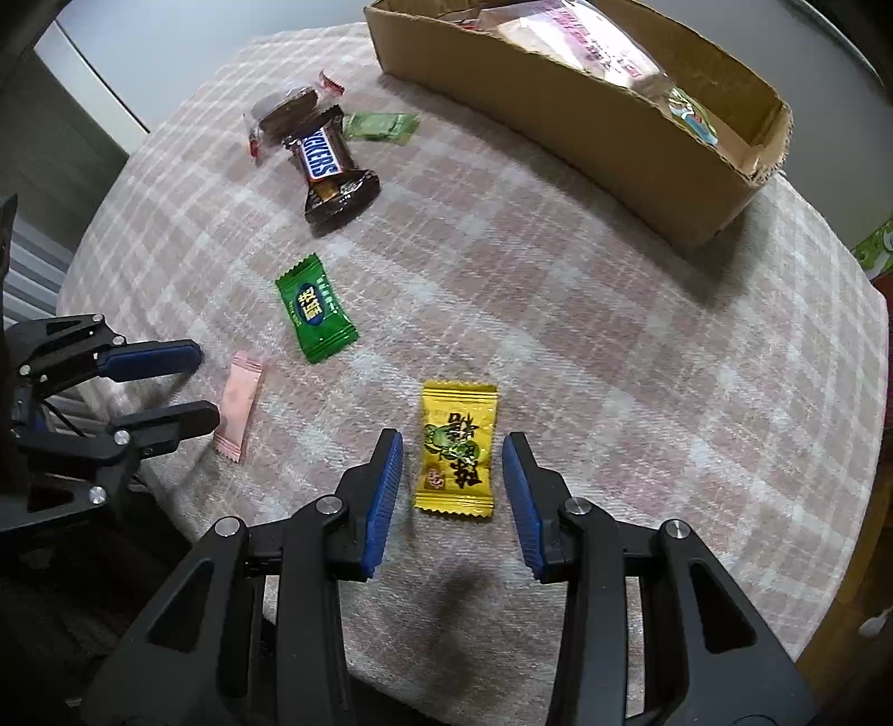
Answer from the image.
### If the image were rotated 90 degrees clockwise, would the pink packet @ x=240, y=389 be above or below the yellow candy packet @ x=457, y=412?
above

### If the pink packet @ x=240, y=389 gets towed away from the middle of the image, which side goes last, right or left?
right

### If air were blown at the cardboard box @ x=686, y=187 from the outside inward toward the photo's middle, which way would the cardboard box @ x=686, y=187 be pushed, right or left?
left

